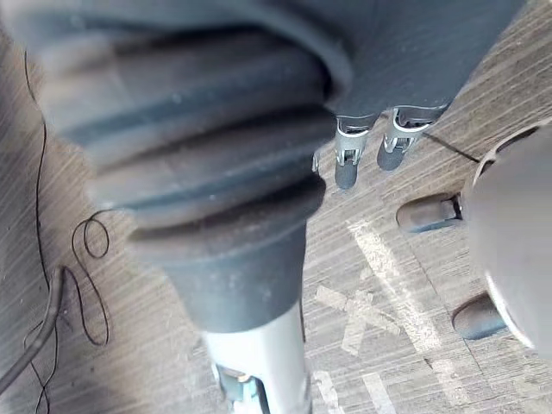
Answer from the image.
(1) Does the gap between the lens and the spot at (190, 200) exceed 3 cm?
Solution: Yes
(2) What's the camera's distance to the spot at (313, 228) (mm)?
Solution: ~654 mm
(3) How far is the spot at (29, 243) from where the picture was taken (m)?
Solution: ~1.065 m
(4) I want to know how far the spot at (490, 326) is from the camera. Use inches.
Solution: ~19.6 in
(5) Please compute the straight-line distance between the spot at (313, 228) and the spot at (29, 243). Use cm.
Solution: ~118.1 cm
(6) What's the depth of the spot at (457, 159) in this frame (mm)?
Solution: ~528 mm
